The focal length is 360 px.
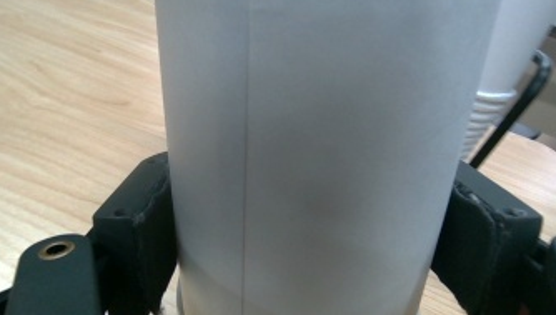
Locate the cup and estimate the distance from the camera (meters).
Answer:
(308,137), 0.052 meters

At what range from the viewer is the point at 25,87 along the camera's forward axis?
27.2cm

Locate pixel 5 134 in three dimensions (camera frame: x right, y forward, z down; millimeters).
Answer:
(-177, 229, -15)

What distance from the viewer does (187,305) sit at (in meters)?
0.085

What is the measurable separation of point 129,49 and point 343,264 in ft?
1.202

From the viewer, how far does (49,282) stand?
5.6 centimetres

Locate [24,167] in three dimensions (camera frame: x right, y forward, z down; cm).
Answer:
(-15.2, 21.1, 0.6)

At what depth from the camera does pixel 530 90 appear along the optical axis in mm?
190

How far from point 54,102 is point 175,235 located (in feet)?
0.792

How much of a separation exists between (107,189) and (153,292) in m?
0.162

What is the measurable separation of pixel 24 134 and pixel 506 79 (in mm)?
289

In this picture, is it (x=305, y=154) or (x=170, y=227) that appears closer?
(x=305, y=154)

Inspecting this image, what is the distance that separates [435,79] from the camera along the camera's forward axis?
0.052 m

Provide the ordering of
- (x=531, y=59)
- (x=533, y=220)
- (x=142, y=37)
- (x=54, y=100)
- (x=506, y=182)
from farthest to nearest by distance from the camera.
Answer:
(x=142, y=37), (x=506, y=182), (x=54, y=100), (x=531, y=59), (x=533, y=220)

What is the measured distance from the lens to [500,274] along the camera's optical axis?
0.234 feet

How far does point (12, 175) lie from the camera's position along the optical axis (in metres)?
0.205

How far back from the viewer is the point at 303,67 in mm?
48

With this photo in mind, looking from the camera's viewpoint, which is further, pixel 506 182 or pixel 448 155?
pixel 506 182
